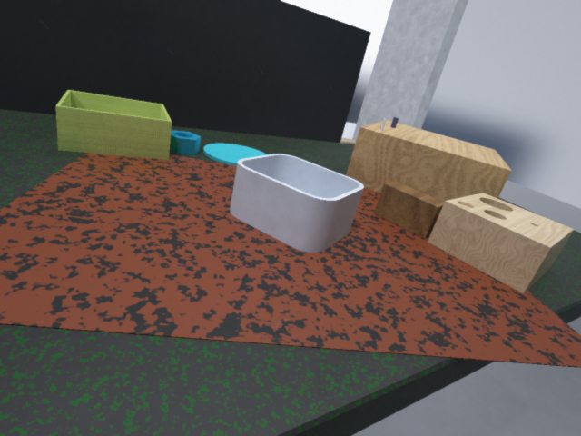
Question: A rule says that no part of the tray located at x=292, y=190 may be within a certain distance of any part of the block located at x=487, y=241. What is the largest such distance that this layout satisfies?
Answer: 3.4 inches

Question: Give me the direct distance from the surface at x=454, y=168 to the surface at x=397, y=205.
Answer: 4.6 inches

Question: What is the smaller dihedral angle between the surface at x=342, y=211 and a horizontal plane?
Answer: 90°

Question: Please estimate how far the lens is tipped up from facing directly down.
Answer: 66°

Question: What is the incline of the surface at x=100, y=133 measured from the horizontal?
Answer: 90°

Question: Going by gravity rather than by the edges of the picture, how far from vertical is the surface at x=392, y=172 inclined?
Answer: 0°

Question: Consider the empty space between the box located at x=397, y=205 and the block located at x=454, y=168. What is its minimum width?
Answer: 2.7 inches

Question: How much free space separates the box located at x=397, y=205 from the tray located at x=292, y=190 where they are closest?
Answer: 2.5 inches

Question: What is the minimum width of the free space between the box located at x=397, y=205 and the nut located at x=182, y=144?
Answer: 9.5 inches

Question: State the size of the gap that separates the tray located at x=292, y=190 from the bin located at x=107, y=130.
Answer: 5.2 inches

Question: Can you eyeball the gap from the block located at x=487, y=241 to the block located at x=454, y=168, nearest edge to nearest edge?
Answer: 0.9 inches

